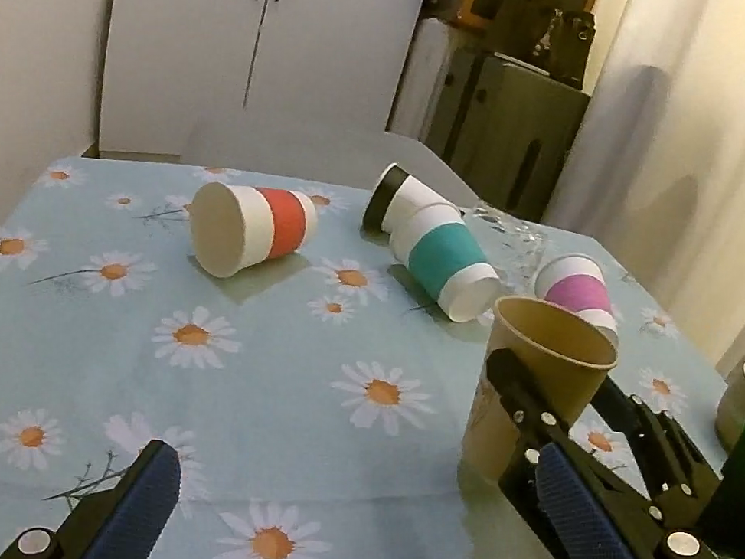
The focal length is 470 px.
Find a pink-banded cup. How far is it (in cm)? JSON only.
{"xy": [580, 294], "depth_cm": 38.4}
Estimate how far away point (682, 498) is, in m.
0.163
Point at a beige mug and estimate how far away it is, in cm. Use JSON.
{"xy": [742, 402], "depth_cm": 32.9}
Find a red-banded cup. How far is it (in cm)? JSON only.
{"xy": [251, 232], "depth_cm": 33.5}
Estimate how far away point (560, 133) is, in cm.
115.2
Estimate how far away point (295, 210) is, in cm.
37.8
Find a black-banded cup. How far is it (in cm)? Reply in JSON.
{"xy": [398, 198], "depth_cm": 45.2}
